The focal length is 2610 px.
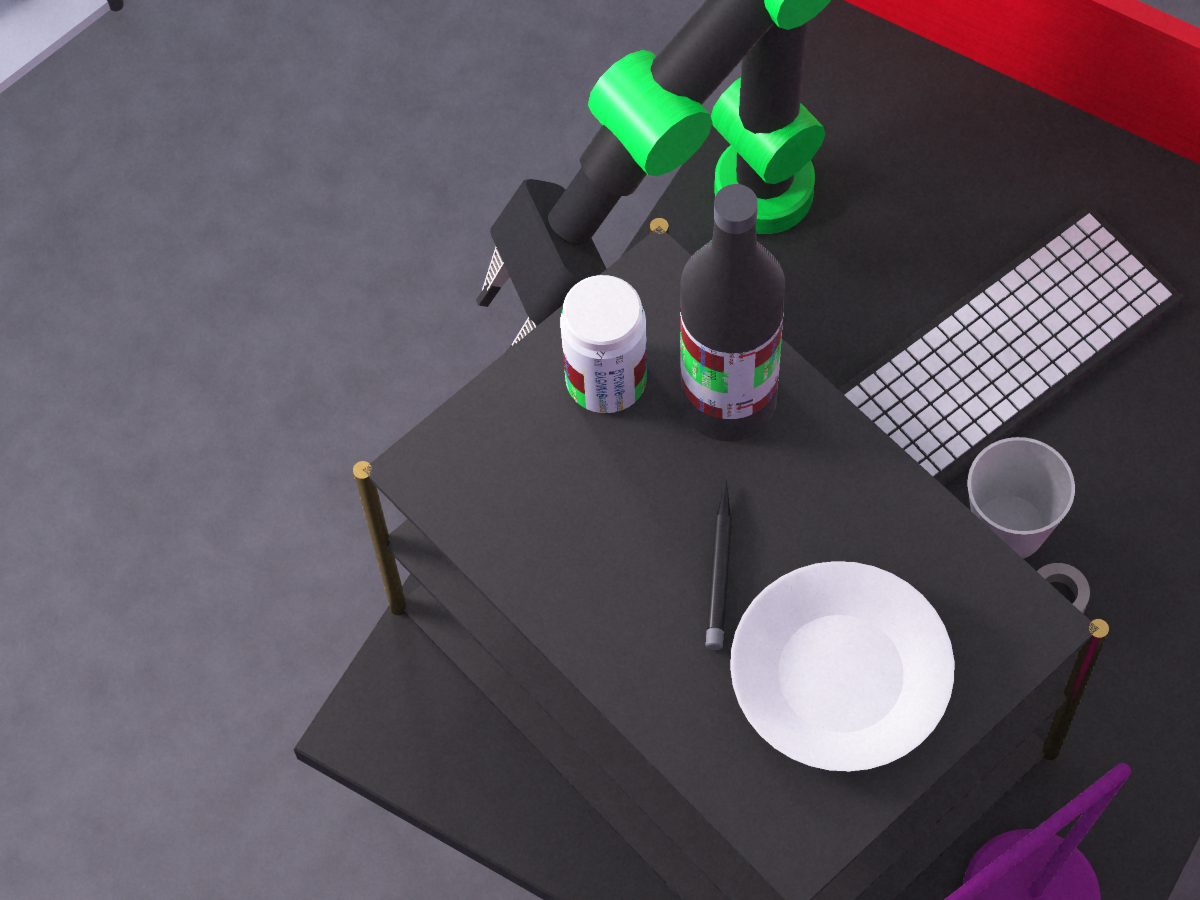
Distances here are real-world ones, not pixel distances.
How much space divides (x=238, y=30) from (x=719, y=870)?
167.5cm

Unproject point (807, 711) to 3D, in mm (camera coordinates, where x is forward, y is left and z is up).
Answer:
(1944, -155, -195)

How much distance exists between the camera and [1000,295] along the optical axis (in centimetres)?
240.3

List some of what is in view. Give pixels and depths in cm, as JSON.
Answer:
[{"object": "plate", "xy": [842, 666], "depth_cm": 195.9}, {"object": "jar", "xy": [604, 344], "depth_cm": 195.4}]

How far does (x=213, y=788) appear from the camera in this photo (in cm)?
292.5

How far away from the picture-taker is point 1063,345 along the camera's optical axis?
2382mm

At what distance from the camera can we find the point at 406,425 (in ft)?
10.209

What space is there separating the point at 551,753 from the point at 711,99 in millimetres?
1285

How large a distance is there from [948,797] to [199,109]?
1.634 meters

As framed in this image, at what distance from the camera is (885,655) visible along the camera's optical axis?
1.962 m

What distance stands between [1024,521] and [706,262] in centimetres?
58.8

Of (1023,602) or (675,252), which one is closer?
(1023,602)

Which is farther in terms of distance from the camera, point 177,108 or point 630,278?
point 177,108

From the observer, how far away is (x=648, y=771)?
2.079 metres

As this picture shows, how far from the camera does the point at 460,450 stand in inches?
80.68

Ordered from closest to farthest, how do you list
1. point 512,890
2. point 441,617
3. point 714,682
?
point 714,682
point 441,617
point 512,890

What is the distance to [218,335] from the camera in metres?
3.171

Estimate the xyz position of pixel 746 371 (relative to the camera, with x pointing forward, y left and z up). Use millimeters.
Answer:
(1940, -109, 58)
